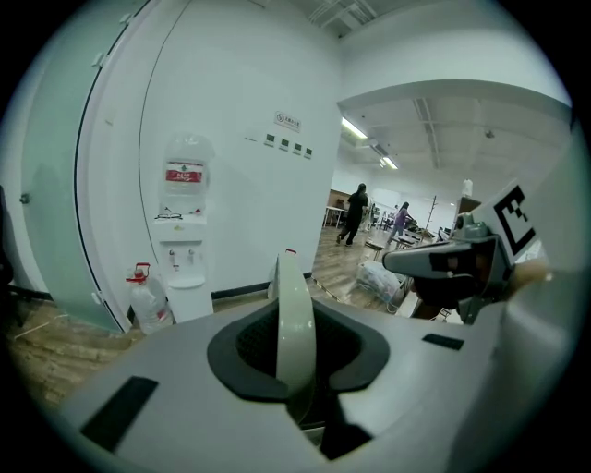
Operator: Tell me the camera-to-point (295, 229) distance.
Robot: 1.34 metres
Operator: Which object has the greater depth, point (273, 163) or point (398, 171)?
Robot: Point (398, 171)
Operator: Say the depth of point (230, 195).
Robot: 0.90 metres
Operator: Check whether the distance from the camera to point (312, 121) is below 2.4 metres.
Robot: Yep
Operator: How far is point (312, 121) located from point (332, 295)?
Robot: 1.76 metres
